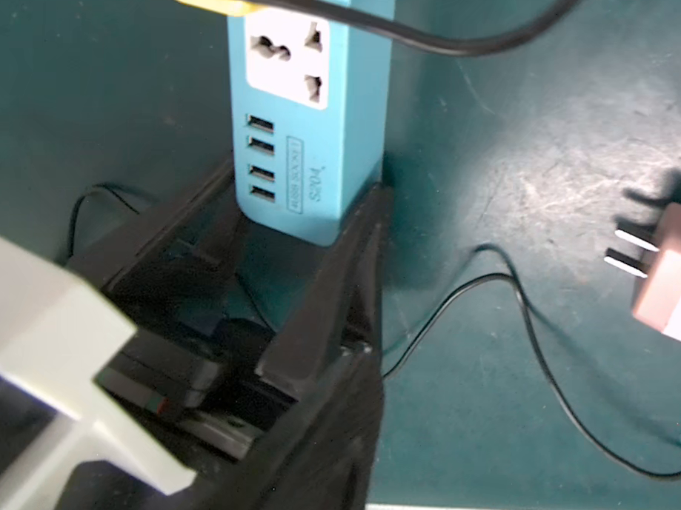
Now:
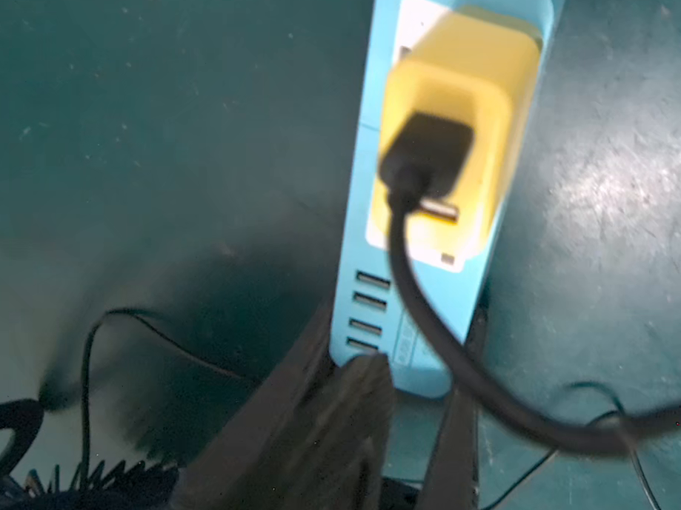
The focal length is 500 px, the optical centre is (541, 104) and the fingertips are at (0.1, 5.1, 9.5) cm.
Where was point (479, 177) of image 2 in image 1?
out of view
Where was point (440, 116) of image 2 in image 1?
out of view
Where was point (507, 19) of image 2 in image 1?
out of view
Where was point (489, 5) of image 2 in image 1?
out of view
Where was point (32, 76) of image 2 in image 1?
out of view
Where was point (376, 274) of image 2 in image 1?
[262, 118]
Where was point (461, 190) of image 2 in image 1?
out of view
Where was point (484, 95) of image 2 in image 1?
out of view
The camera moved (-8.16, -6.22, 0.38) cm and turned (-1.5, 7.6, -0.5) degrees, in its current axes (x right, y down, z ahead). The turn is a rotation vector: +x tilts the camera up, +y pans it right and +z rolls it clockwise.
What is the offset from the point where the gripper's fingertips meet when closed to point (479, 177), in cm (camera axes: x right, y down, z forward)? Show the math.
Match in image 1: out of view, so can't triangulate
Depth by eye: about 10.8 cm
Right of the camera = (x - centre x) * depth / focal length = (479 - 541) * 10.8 / 500 = -1.3 cm
Down from the camera = (y - centre y) * depth / focal length = (177 - 104) * 10.8 / 500 = 1.6 cm
From the fingertips = (right, down, depth) - fingertips = (-1.3, 1.6, 10.8) - (0.1, 5.1, 9.5) = (-1.4, -3.5, 1.3) cm
Between the fingers? no
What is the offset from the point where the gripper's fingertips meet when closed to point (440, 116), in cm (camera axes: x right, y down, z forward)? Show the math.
Match in image 1: out of view, so can't triangulate
Depth by eye: about 10.5 cm
Right of the camera = (x - centre x) * depth / focal length = (440 - 541) * 10.5 / 500 = -2.1 cm
Down from the camera = (y - centre y) * depth / focal length = (116 - 104) * 10.5 / 500 = 0.3 cm
From the fingertips = (right, down, depth) - fingertips = (-2.1, 0.3, 10.5) - (0.1, 5.1, 9.5) = (-2.2, -4.8, 1.0) cm
Between the fingers? no
